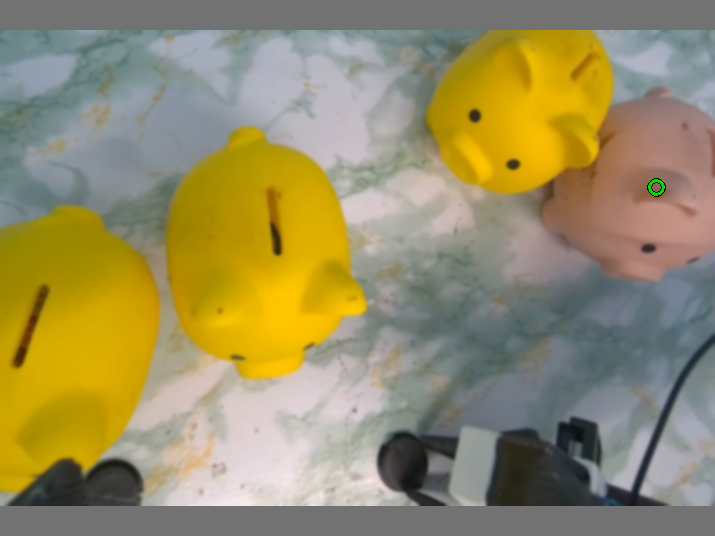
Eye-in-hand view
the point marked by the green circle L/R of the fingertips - Right.
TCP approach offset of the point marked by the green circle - 193 millimetres.
